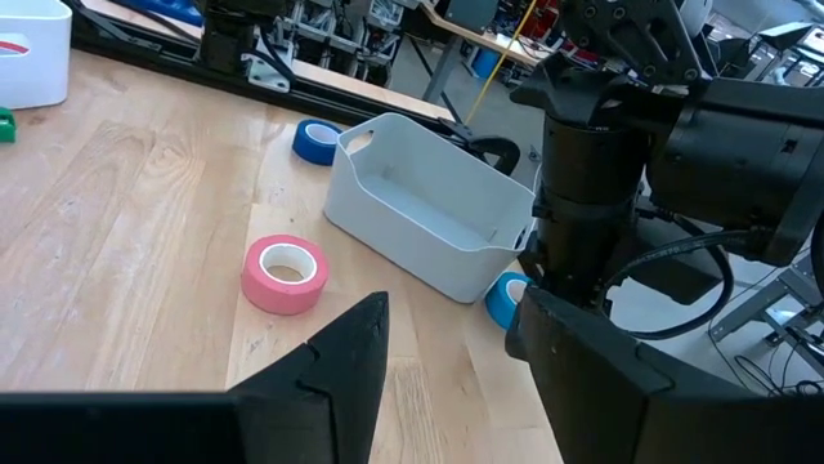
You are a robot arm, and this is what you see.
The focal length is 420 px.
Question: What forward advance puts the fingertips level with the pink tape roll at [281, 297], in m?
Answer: 0.167 metres

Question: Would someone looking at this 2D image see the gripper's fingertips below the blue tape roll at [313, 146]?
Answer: yes

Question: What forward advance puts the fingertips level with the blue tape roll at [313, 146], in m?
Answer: 0.375 metres

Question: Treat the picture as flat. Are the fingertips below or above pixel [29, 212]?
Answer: below

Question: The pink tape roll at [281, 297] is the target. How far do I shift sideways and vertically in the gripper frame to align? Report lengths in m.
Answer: left: 0.107 metres, down: 0.091 metres

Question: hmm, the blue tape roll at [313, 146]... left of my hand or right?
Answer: left

